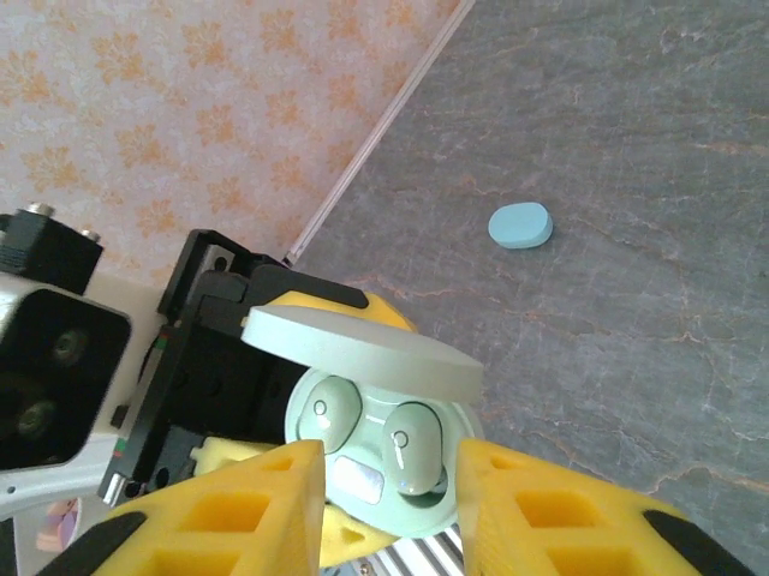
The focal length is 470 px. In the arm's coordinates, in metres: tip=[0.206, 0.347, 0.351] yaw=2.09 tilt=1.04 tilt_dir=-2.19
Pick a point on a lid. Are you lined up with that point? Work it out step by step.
Lid: pixel (361, 348)
Where the gripper would land if it went straight down: (443, 466)
Gap right in the image: about 0.002 m
Gap up in the image: about 0.020 m
Image right, in the arm's axes = (cos(yaw), sin(yaw)) = (cos(2.09), sin(2.09)) = (-0.496, 0.868)
Image up, in the arm's axes = (-sin(yaw), cos(yaw)) = (-0.868, -0.496)
Move = gap right * image right + gap up * image up = 0.002 * (-0.496, 0.868) + 0.020 * (-0.868, -0.496) = (-0.018, -0.008) m
Goal = tip + move = (0.206, 0.347) + (-0.018, -0.008) = (0.188, 0.339) m
Length of the move = sqrt((-0.018)^2 + (-0.008)^2) = 0.01970 m
Lined up (within 0.02 m)? 0.01970 < 0.02, so yes
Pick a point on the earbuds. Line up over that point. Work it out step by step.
Earbuds: pixel (322, 414)
Where the gripper would land if it went straight down: (443, 466)
Gap right in the image: about -0.032 m
Gap up in the image: about 0.015 m
Image right, in the arm's axes = (cos(yaw), sin(yaw)) = (cos(2.09), sin(2.09)) = (-0.496, 0.868)
Image up, in the arm's axes = (-sin(yaw), cos(yaw)) = (-0.868, -0.496)
Move = gap right * image right + gap up * image up = -0.032 * (-0.496, 0.868) + 0.015 * (-0.868, -0.496) = (0.003, -0.035) m
Goal = tip + move = (0.206, 0.347) + (0.003, -0.035) = (0.209, 0.312) m
Length of the move = sqrt(0.003^2 + (-0.035)^2) = 0.035 m
Already lined up (within 0.02 m)? 0.035 >= 0.02, so no
